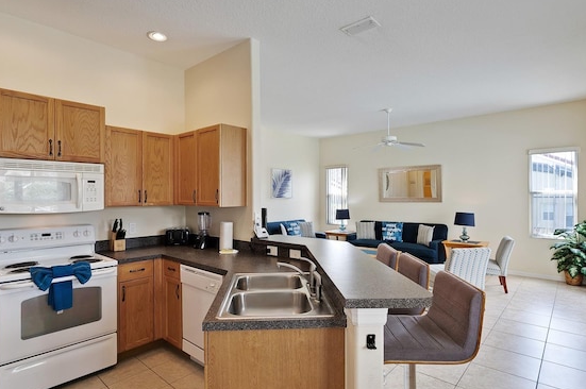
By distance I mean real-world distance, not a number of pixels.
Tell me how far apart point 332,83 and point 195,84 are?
1771 mm

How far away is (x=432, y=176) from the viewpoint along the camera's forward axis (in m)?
6.98

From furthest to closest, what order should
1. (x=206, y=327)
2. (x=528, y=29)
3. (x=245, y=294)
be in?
(x=528, y=29) → (x=245, y=294) → (x=206, y=327)

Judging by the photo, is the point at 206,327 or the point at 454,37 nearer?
the point at 206,327

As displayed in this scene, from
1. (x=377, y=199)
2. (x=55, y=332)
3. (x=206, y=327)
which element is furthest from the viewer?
(x=377, y=199)

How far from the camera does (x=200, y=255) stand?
305 centimetres

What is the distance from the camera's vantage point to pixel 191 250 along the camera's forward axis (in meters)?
3.32

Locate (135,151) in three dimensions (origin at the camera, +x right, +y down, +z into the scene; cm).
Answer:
(-154, -42, 328)

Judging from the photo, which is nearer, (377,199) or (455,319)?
(455,319)

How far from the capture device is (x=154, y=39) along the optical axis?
315 centimetres

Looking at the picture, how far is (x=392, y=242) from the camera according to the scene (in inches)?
265

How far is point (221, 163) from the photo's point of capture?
3073 millimetres

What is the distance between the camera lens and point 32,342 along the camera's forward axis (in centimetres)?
229

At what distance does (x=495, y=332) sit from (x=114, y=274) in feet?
12.2

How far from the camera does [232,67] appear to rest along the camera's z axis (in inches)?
133

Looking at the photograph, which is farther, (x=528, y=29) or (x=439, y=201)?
(x=439, y=201)

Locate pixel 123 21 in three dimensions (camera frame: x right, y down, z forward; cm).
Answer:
(-141, -144, 281)

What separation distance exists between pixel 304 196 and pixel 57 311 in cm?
638

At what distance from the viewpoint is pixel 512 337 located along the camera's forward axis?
347cm

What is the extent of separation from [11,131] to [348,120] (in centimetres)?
540

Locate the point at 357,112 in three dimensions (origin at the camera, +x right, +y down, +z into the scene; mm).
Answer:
(1137, -1452, 6049)

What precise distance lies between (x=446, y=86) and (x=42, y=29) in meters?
4.59

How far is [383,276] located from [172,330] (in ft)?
6.91
